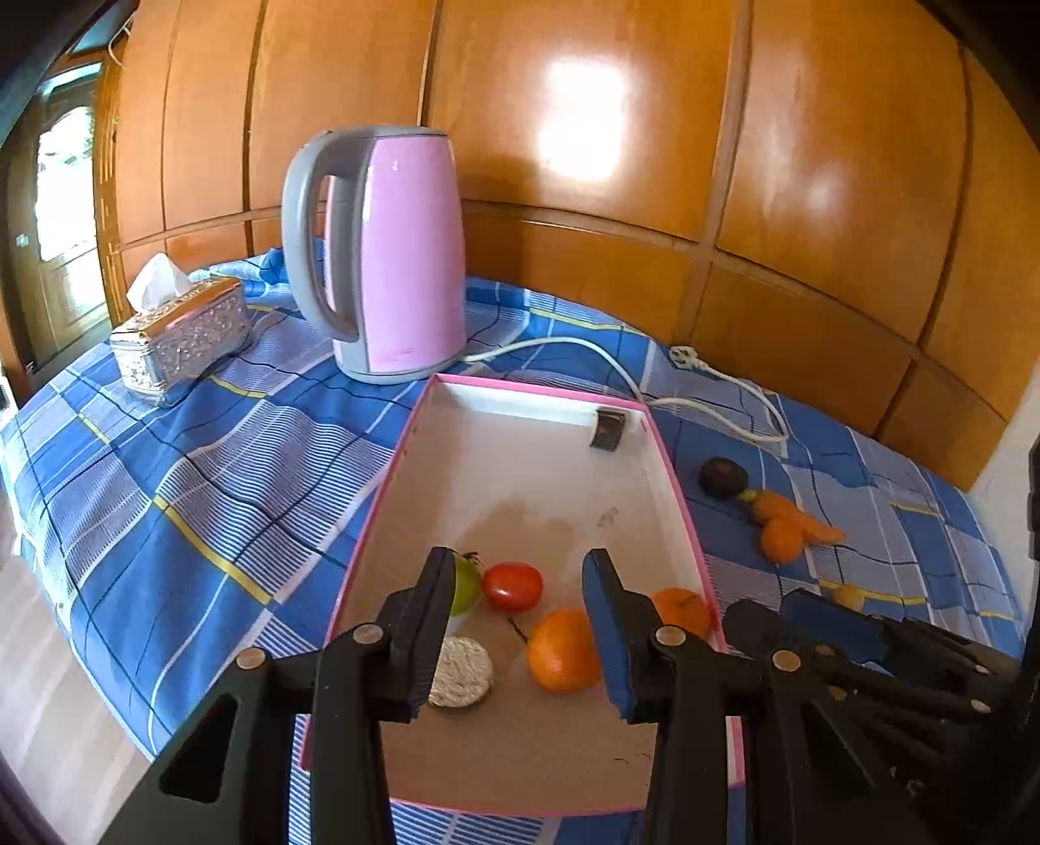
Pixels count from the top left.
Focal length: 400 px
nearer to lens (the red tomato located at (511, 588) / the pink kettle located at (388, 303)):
red tomato
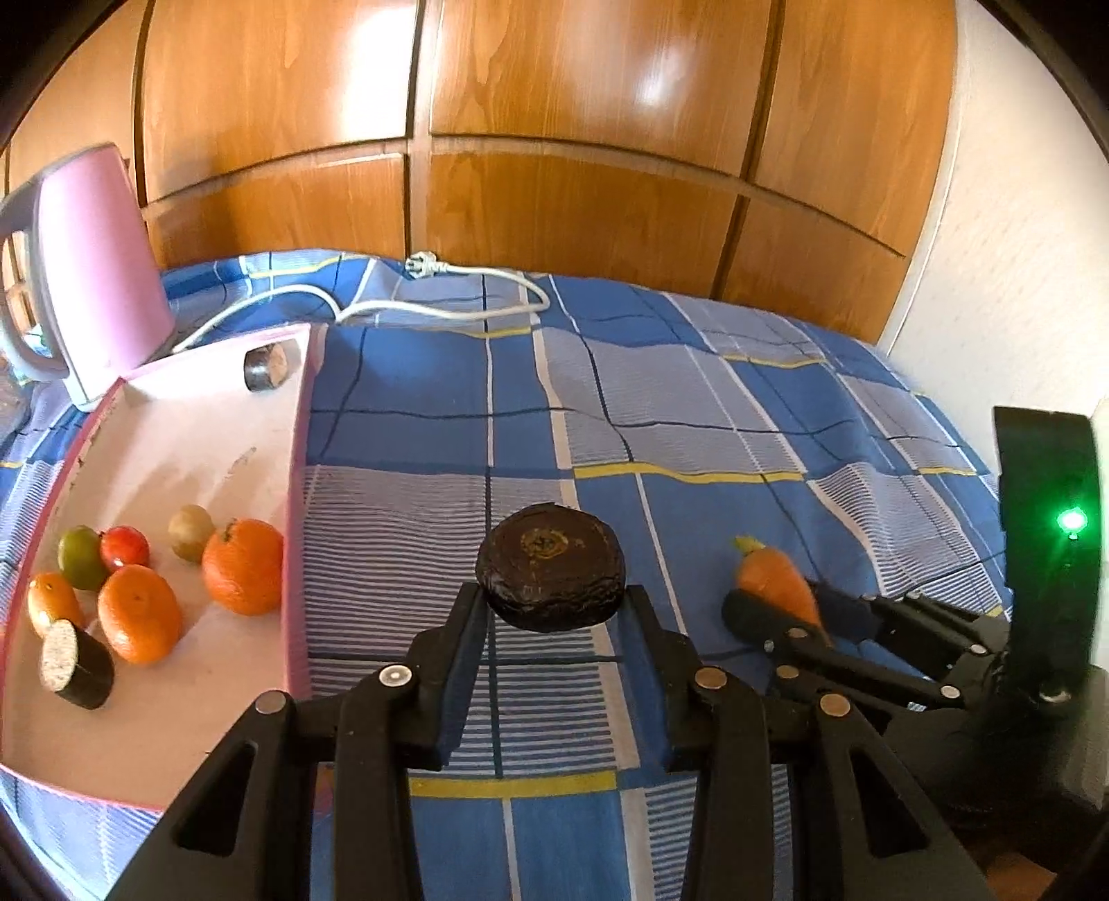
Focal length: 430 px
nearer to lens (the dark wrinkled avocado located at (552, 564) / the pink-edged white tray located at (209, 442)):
dark wrinkled avocado
